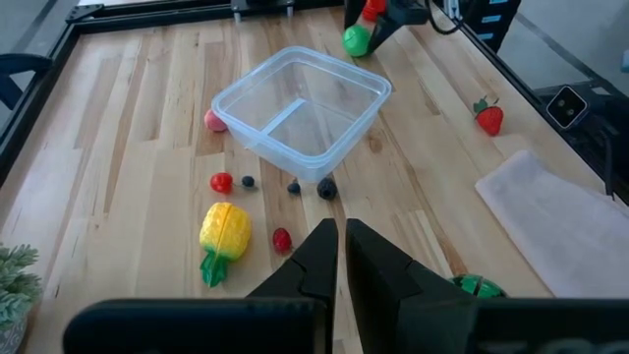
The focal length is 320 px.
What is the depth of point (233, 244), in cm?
30.8
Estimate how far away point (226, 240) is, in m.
0.304
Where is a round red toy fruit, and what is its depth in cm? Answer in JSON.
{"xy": [282, 244], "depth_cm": 32.7}
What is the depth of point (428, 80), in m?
0.512
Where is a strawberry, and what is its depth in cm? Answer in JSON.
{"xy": [489, 114], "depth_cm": 42.3}
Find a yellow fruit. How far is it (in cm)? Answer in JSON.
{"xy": [226, 229], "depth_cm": 30.5}
